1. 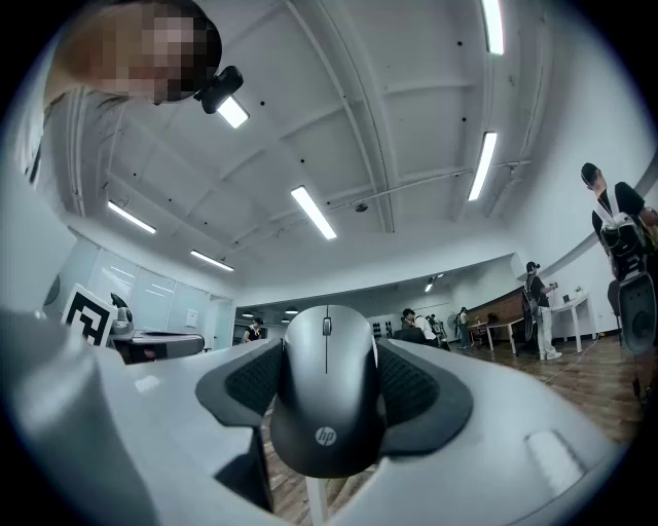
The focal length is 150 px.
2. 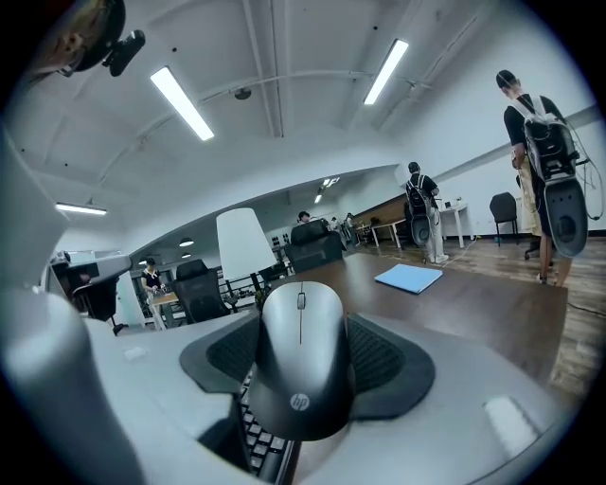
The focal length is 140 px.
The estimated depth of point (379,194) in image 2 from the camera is 4.88 meters.
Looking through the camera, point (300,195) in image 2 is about 6.13 meters away.
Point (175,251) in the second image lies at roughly 4.99 meters from the camera.
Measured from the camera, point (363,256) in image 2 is 1.07 meters away.
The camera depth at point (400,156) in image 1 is 2.15 meters.
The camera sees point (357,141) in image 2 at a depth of 3.06 meters.
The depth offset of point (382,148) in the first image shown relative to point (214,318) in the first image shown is -2.57 meters.
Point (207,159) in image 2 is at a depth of 2.76 meters.
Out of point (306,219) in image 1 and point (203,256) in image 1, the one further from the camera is point (203,256) in image 1.
